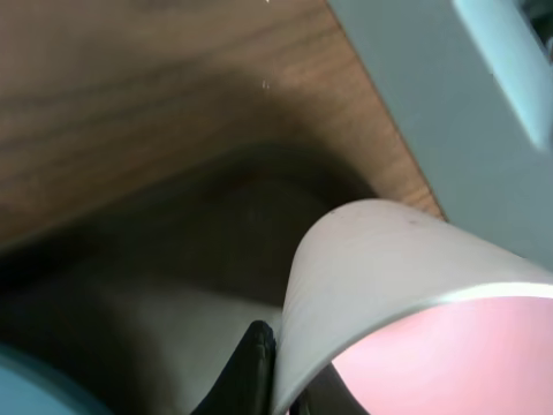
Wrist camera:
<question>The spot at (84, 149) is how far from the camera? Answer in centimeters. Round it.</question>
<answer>15</answer>
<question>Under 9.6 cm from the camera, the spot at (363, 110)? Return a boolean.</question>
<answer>False</answer>
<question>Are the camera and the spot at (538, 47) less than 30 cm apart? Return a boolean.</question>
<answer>True</answer>
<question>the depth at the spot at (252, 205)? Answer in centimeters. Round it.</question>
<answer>16</answer>
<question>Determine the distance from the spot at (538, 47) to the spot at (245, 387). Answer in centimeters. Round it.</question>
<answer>12</answer>
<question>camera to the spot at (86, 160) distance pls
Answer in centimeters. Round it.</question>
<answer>15</answer>
